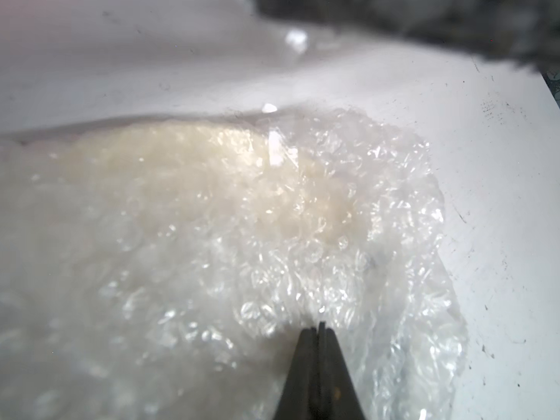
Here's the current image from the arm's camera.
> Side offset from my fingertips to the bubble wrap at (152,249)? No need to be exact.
Left: 0.05 metres
